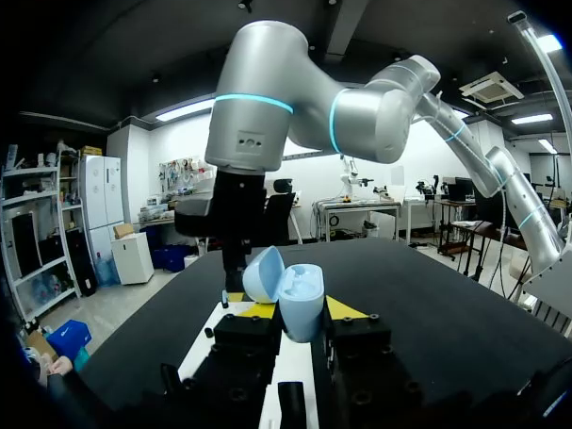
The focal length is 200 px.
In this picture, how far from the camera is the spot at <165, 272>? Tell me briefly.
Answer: Depth: 2.40 meters.
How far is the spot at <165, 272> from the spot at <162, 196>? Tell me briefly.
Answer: Straight line: 1.49 meters.
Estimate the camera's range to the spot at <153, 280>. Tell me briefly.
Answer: The camera is 2.13 meters from the spot at <153, 280>.
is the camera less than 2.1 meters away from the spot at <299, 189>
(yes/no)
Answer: No.
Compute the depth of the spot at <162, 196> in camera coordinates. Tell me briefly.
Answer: 3.17 meters from the camera.
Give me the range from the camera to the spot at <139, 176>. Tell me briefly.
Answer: Close to 2.90 meters.
